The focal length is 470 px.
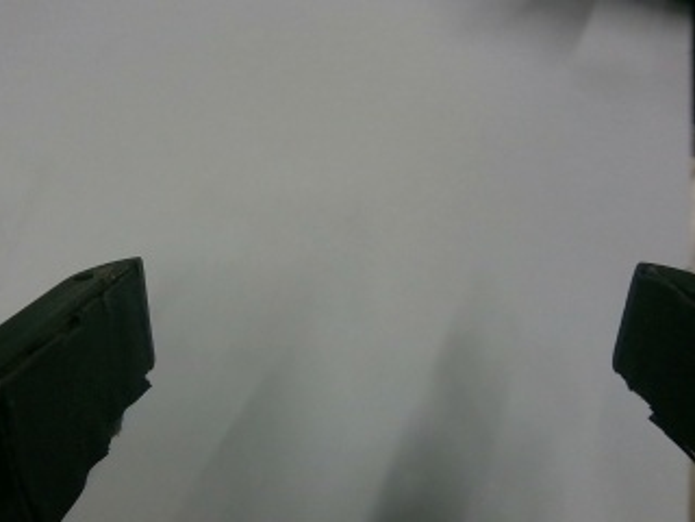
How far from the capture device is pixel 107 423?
73mm

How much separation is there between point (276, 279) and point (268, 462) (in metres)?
0.057

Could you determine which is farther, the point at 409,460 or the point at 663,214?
the point at 663,214

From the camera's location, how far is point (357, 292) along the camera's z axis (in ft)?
0.517

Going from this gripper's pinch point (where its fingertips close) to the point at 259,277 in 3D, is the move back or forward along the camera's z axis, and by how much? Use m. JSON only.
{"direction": "forward", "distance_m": 0.040}

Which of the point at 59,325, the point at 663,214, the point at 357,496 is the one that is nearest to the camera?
the point at 59,325

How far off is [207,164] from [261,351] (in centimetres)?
8.1

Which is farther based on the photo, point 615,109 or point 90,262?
point 615,109

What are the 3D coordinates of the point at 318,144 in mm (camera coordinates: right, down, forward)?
(-12, -49, 199)

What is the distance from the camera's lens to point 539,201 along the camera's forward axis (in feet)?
0.661

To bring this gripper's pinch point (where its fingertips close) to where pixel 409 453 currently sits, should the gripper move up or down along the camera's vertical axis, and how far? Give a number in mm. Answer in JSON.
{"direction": "down", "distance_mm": 45}

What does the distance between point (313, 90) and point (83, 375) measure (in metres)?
0.183

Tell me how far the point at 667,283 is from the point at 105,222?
156 mm

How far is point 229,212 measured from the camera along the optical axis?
0.552ft

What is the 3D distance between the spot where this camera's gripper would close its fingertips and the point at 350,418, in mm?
41

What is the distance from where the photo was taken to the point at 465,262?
17.4cm

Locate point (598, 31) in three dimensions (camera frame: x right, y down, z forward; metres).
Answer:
(0.166, -0.152, 0.313)

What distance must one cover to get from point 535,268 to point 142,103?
17.2 centimetres

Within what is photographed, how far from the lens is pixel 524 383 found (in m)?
0.148

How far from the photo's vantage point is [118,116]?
188 mm

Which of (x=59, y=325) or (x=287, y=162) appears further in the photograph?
(x=287, y=162)

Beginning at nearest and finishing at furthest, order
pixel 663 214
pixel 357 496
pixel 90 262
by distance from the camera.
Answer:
pixel 357 496, pixel 90 262, pixel 663 214

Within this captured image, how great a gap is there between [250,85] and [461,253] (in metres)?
0.123

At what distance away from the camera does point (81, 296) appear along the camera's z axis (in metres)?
0.070

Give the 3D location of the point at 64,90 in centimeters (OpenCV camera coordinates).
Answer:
(-11.7, -7.1, 19.2)

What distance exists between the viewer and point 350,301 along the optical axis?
6.11 inches

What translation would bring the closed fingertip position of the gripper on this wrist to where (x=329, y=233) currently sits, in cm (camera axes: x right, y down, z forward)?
(-1.4, -1.7, 5.7)
